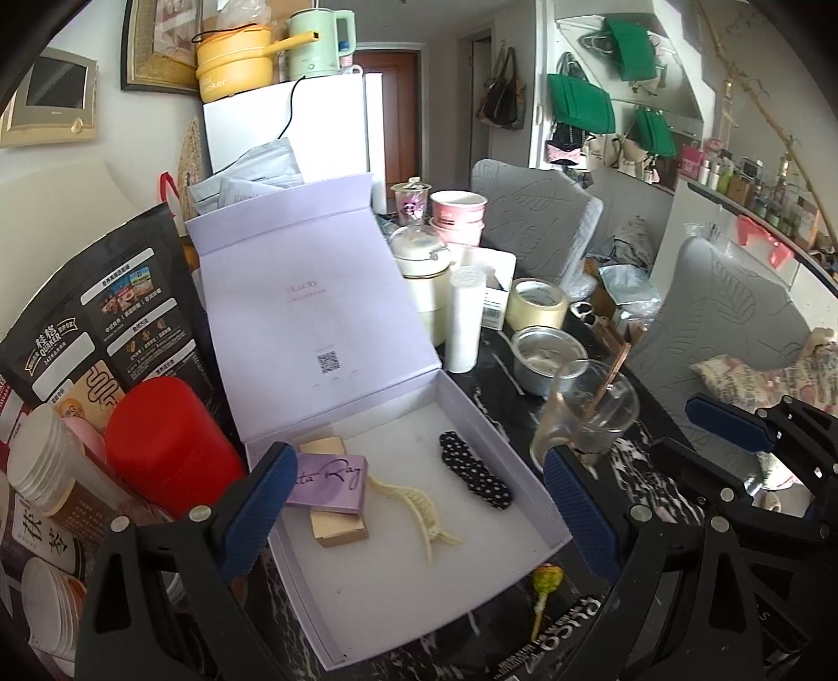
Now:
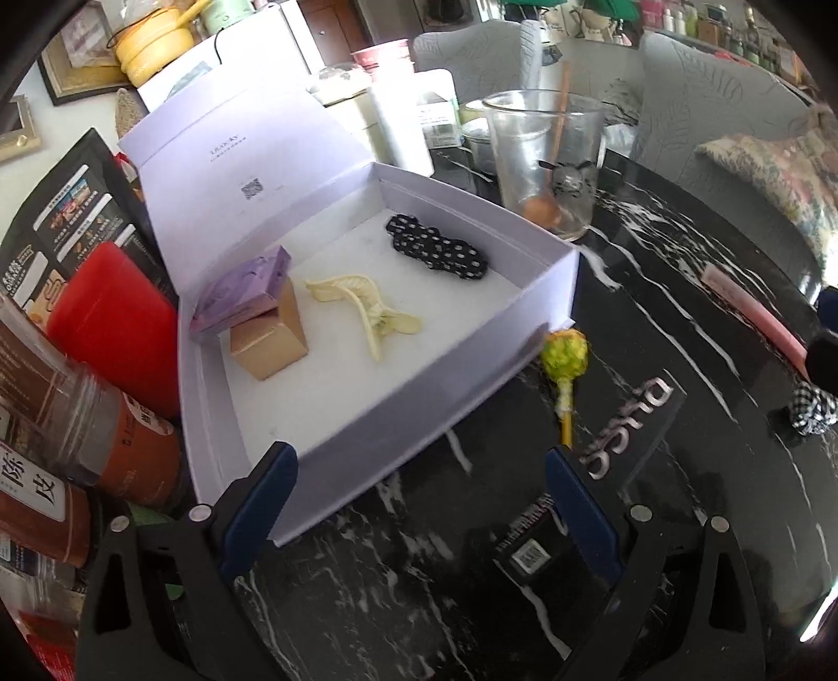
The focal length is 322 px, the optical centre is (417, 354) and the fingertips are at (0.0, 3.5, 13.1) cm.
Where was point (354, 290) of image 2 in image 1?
[414, 503]
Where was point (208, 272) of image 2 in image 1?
[277, 433]
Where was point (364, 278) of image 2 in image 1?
[424, 496]
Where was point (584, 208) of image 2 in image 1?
[592, 448]
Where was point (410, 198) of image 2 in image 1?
[463, 420]
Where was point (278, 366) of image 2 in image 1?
[343, 541]
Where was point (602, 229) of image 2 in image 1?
[595, 466]
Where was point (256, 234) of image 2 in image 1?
[328, 413]
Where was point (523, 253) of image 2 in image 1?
[537, 506]
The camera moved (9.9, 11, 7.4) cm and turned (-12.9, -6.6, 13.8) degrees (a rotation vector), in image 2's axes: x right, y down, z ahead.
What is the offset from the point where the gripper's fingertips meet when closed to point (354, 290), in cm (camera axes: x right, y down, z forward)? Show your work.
Match in image 1: (414, 503)
Lens distortion: too large to triangulate
Depth ≈ 21.8 cm
Right of the camera ≈ -4.4 cm
Down from the camera ≈ -4.4 cm
From the fingertips = (right, down, depth) - fingertips = (-4.4, -4.4, 21.8) - (0.0, 3.5, 13.1) = (-4.4, -7.9, 8.7) cm
Would the fingertips close on that exact spot? no
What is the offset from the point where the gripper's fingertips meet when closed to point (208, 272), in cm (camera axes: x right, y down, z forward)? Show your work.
Match in image 1: (277, 433)
Lens distortion: too large to triangulate
Depth ≈ 23.8 cm
Right of the camera ≈ -18.8 cm
Down from the camera ≈ -7.4 cm
From the fingertips = (right, down, depth) - fingertips = (-18.8, -7.4, 23.8) - (0.0, 3.5, 13.1) = (-18.8, -10.9, 10.7) cm
Would the fingertips close on that exact spot? no
